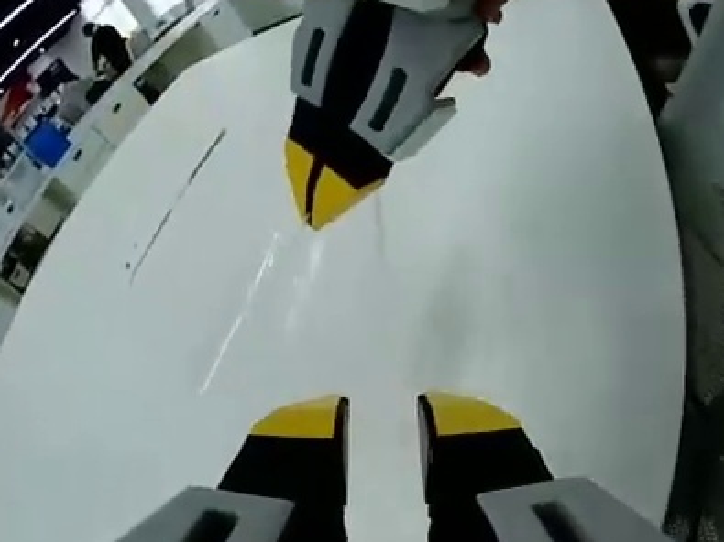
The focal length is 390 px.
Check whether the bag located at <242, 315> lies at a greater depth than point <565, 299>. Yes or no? Yes
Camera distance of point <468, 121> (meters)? About 0.332 m.
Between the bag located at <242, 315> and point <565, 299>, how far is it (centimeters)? approx 25.5 cm
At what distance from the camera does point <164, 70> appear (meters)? Maybe 2.530 m.
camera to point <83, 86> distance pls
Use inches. Its depth is about 111.6 in.
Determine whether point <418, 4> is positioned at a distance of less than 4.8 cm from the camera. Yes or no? No
